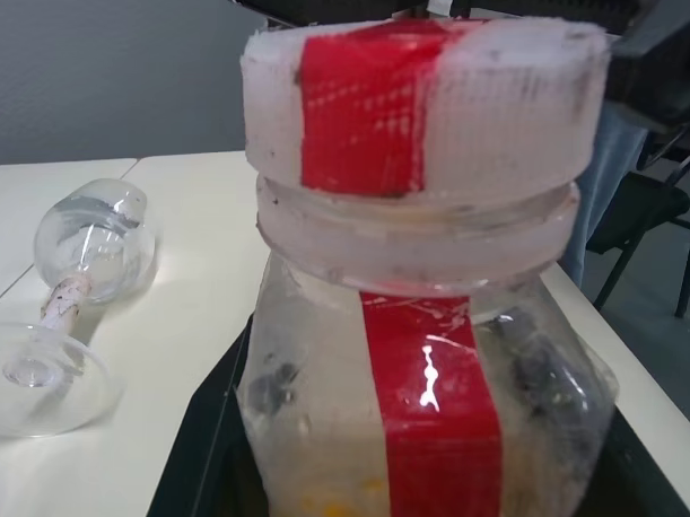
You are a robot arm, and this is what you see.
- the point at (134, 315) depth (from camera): 0.290 metres
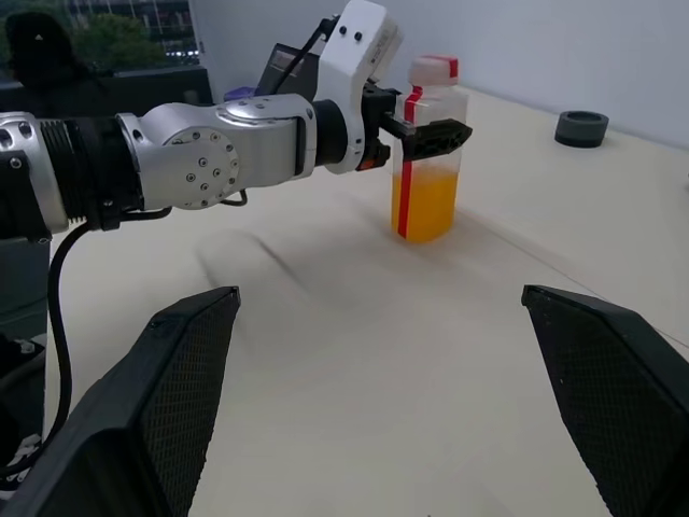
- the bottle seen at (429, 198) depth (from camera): 0.387 metres
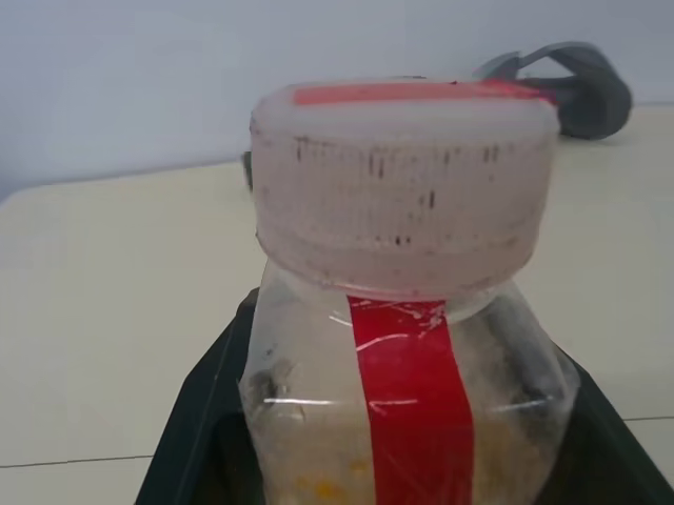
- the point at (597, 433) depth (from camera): 0.062 metres
